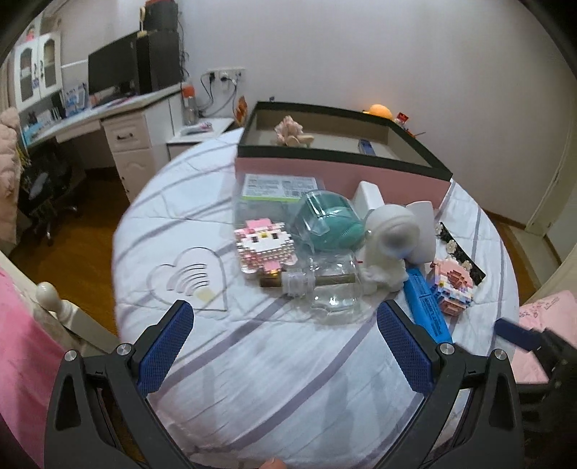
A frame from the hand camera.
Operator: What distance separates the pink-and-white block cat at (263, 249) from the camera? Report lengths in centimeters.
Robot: 16.3 centimeters
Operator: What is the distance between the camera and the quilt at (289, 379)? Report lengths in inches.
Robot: 4.7 inches
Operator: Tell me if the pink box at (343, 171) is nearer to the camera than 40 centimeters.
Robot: Yes
